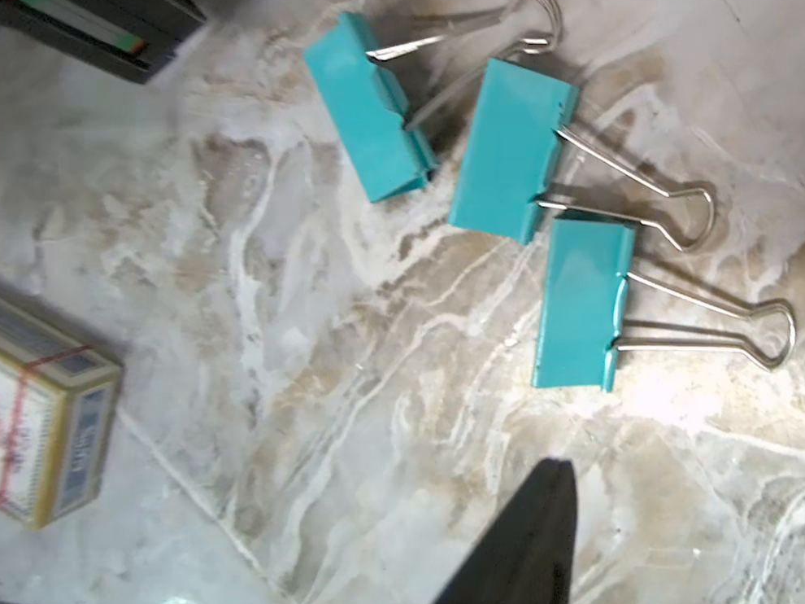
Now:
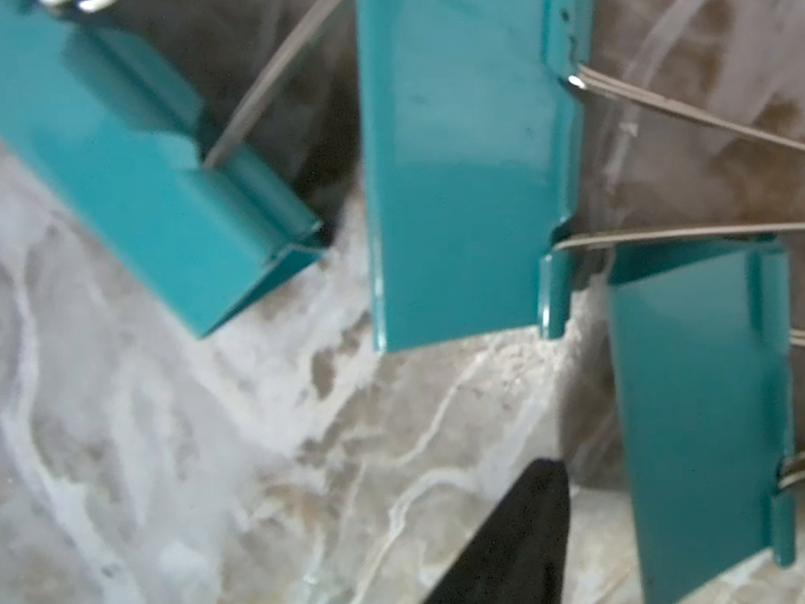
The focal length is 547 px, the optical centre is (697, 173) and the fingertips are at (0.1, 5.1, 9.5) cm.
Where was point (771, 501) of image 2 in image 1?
[606, 353]
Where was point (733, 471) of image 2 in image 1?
[591, 333]
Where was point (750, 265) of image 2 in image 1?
[619, 232]
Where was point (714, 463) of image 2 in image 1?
[582, 320]
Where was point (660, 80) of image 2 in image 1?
[597, 141]
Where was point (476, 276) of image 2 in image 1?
[497, 207]
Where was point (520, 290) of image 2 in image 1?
[515, 219]
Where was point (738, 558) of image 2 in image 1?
[585, 383]
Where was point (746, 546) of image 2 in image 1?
[590, 379]
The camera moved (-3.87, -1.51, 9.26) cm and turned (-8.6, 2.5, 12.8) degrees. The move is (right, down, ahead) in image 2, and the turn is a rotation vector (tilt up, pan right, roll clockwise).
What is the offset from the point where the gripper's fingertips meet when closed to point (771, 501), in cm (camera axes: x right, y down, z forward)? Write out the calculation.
Same point in image 1: (606, 353)
Lens distortion: small
Corrected for the turn = (606, 353) rotated by (8.6, -2.5, -12.8) degrees = (617, 285)
Disparity in y = 285 - 501 = -216 px
Pixels from centre = 285 - 173 = 112 px
Depth = (focal length × move down - pixels from centre × move ahead) / disparity = (547 × (-1.51) - 112 × 9.26) / (-216) = (-825.97 - 1037.12) / (-216) = -1863.09 / (-216) = 8.6 cm
Right of the camera ≈ 1.2 cm
Down from the camera ≈ 4.8 cm
From the fingertips = (right, down, depth) - fingertips = (1.2, 4.8, 8.6) - (0.1, 5.1, 9.5) = (1.1, -0.3, -0.9) cm
Would the fingertips close on that exact spot? yes
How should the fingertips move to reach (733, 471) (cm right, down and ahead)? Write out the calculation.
Same point in image 1: (591, 333)
Lens distortion: small
Corrected for the turn = (591, 333) rotated by (8.6, -2.5, -12.8) degrees = (599, 270)
Disparity in y = 270 - 471 = -201 px
Pixels from centre = 270 - 173 = 97 px
Depth = (focal length × move down - pixels from centre × move ahead) / disparity = (547 × (-1.51) - 97 × 9.26) / (-201) = (-825.97 - 898.22) / (-201) = -1724.19 / (-201) = 8.6 cm
Right of the camera ≈ 0.6 cm
Down from the camera ≈ 4.4 cm
From the fingertips = (right, down, depth) - fingertips = (0.6, 4.4, 8.6) - (0.1, 5.1, 9.5) = (0.5, -0.7, -0.9) cm
Would the fingertips close on that exact spot? maybe
